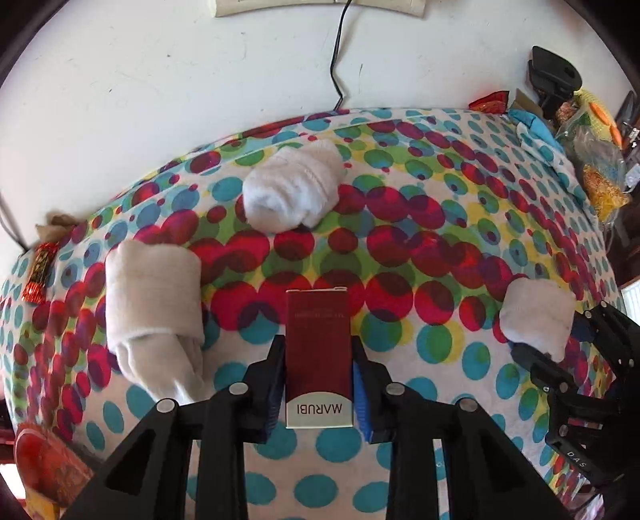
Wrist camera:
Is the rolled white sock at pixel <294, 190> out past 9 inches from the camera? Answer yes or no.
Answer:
No.
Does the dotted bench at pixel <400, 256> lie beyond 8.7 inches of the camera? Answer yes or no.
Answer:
No.
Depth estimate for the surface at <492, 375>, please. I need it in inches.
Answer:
4.6
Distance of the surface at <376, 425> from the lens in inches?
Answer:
2.5
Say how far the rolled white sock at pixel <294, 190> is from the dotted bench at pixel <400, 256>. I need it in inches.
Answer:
2.9
